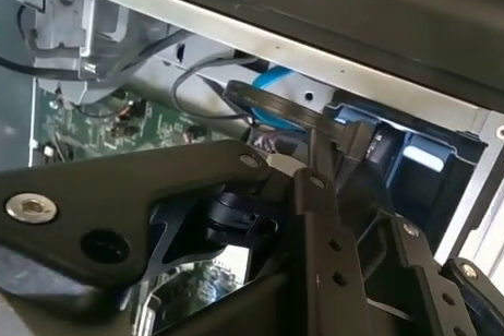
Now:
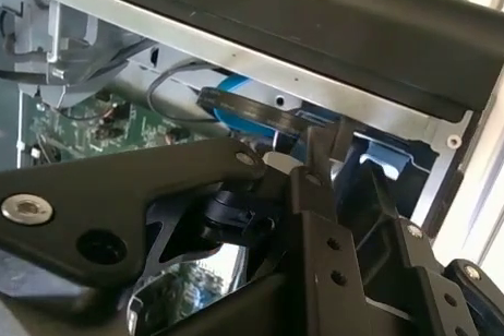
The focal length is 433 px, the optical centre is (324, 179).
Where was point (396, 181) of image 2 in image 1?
[440, 173]
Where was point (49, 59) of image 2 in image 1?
[82, 53]
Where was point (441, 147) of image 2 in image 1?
[489, 138]
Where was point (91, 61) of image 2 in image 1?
[120, 56]
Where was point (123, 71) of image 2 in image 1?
[142, 68]
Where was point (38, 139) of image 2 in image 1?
[52, 136]
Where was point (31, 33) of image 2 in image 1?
[53, 29]
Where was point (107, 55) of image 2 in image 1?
[135, 50]
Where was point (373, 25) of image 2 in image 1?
[423, 17]
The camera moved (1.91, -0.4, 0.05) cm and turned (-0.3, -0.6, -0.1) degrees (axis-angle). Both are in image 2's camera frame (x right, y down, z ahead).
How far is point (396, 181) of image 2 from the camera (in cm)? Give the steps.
Match in image 1: (440, 173)
Lens distortion: small
Corrected for the turn = (440, 173) rotated by (0.3, 0.6, 0.1) degrees = (445, 171)
Disparity in x = 445 − 396 = 49 px
Pixels from centre = 445 − 324 = 121 px
Depth = (focal length × move right − pixels from centre × move ahead) / disparity = (433 × 1.91 − 121 × 0.05) / 49 = (827.03 − 6.05) / 49 = 820.98 / 49 = 16.8 cm
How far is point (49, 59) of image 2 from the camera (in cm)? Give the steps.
Match in image 1: (82, 53)
Lens distortion: small
Corrected for the turn = (82, 53) rotated by (0.3, 0.6, 0.1) degrees = (88, 51)
Disparity in x = 88 − 49 = 39 px
Pixels from centre = 88 − 324 = -236 px
Depth = (focal length × move right − pixels from centre × move ahead) / disparity = (433 × 1.91 − (-236) × 0.05) / 39 = (827.03 − (-11.8)) / 39 = 838.83 / 39 = 21.5 cm
